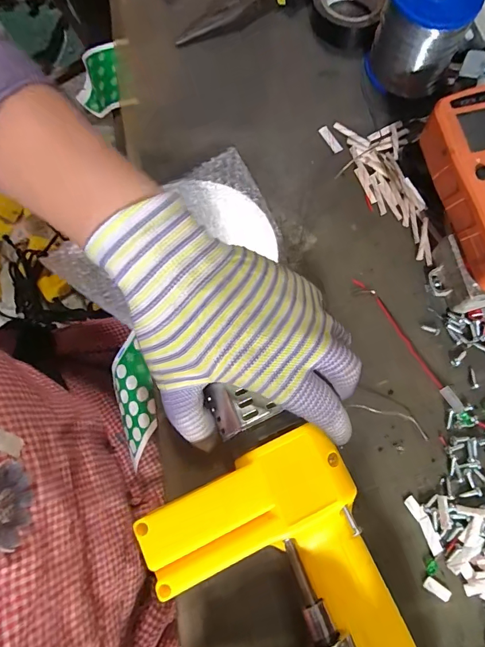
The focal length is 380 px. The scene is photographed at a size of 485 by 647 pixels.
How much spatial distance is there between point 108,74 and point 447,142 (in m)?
0.272

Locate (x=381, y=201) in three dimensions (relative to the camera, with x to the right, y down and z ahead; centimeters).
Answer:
(11.1, -9.4, 29.3)

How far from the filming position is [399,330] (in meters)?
0.266

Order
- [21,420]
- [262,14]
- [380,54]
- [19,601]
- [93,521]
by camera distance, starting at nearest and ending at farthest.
[19,601] < [21,420] < [93,521] < [380,54] < [262,14]

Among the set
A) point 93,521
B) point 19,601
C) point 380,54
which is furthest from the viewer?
point 380,54

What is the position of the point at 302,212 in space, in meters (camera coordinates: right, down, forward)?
(0.049, -0.085, 0.298)

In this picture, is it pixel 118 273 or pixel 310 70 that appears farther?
pixel 310 70

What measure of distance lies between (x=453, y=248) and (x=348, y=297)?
0.078m

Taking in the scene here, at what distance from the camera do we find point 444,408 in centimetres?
25.2

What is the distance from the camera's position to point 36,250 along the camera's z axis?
990 millimetres

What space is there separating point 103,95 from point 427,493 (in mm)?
399

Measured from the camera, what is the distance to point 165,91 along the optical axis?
327mm

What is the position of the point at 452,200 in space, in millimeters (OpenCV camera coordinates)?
(137, -78, 237)

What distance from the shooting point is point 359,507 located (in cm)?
23.8

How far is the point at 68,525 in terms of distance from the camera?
21.1 centimetres

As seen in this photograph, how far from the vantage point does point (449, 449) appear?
242mm

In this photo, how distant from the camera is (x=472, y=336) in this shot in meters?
0.259

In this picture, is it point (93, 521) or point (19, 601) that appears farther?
point (93, 521)

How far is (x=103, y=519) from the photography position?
9.72 inches

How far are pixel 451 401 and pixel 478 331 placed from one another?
0.055 m

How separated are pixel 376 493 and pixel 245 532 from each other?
98mm

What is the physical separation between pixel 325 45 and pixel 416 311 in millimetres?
247

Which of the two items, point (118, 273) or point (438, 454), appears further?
point (438, 454)
